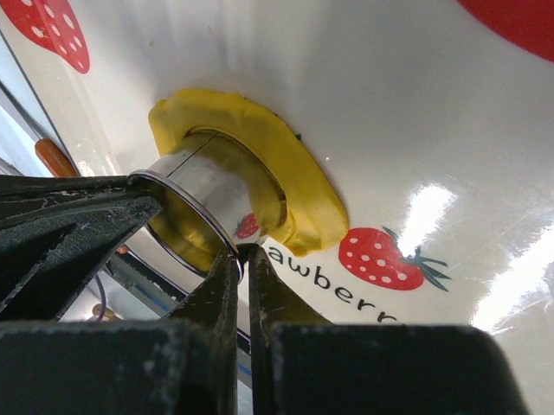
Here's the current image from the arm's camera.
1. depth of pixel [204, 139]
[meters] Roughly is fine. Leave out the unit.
0.14
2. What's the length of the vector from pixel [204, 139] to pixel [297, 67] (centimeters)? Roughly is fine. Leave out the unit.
5
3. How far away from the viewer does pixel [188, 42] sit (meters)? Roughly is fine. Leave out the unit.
0.12
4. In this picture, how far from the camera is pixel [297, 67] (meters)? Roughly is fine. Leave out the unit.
0.11
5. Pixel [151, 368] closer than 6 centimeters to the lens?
yes
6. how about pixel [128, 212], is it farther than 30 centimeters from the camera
no
